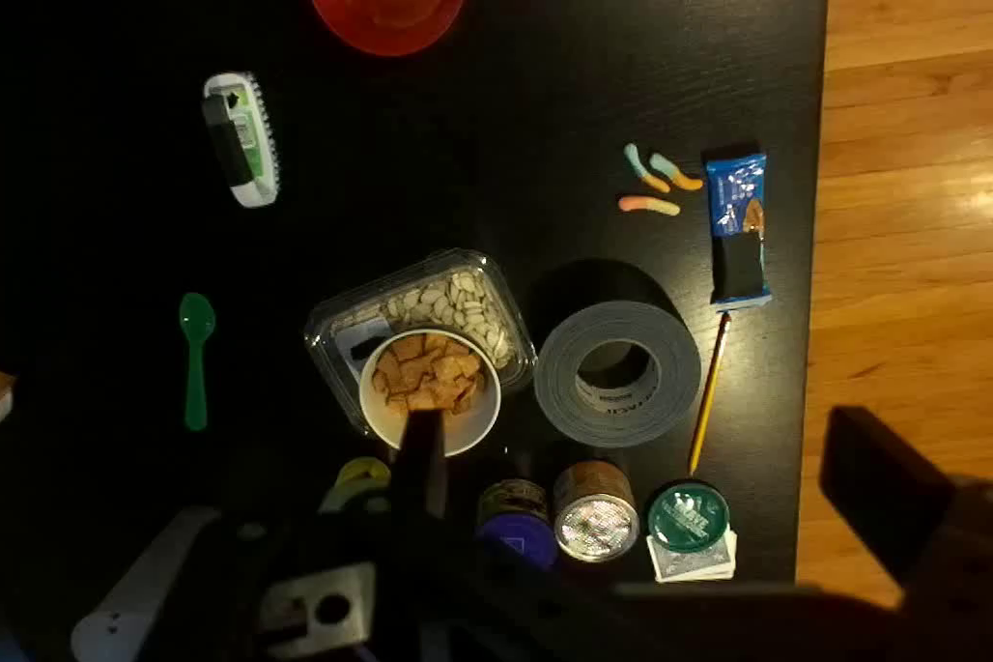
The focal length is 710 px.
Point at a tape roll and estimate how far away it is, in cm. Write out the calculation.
Location: (567, 376)
Opposite edges: (534, 381), (701, 367)
Span in the image = sqrt((701 - 534)^2 + (381 - 367)^2) = 168 px
Real span ≈ 15.6 cm
Distance from the camera = focal length * real span / span in the image = 710 * 15.6 / 168 = 65.9 cm
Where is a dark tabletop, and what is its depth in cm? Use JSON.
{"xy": [481, 163], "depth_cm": 61.6}
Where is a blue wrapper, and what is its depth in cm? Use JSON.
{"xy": [736, 199], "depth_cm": 62.0}
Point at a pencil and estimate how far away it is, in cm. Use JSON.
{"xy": [708, 405], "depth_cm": 71.7}
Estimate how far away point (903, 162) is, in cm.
143.0
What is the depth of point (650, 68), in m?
0.581
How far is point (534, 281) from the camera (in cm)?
66.2
